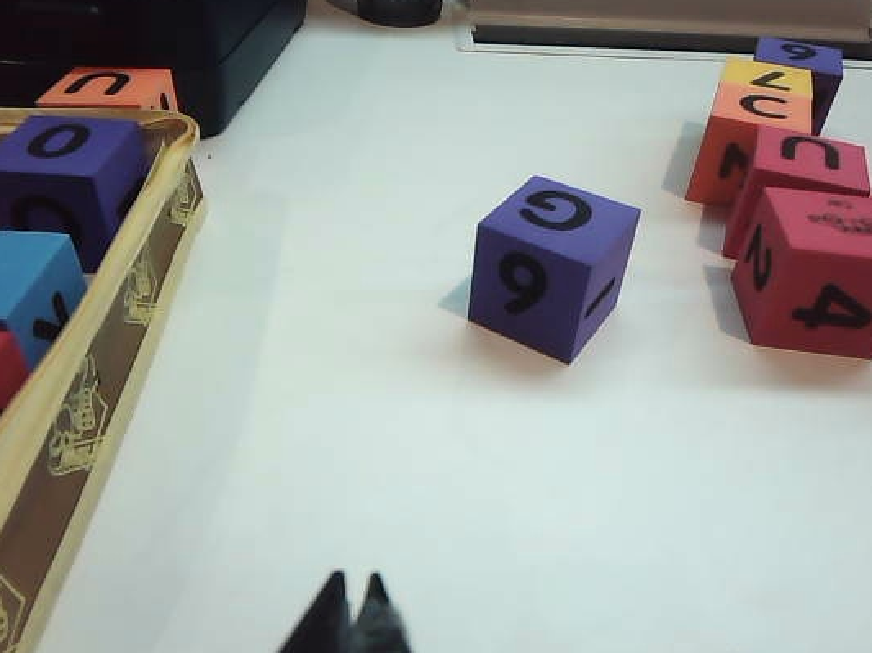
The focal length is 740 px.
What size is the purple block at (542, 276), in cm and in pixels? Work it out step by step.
Physical span: about 7.0 cm
Edge pixels: (521, 342), (572, 186)
Apparent span = sqrt((572 - 521)^2 + (342 - 186)^2) = 164 px
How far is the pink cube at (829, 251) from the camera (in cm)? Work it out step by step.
Physical span: about 6.8 cm
Edge pixels: (817, 350), (837, 194)
Apparent span = sqrt((837 - 817)^2 + (350 - 194)^2) = 157 px
Depth = focal length * physical span / apparent span = 740 * 6.8 / 157 = 32.1 cm
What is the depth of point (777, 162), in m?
0.347
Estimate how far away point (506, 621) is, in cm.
21.7
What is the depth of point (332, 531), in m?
0.237
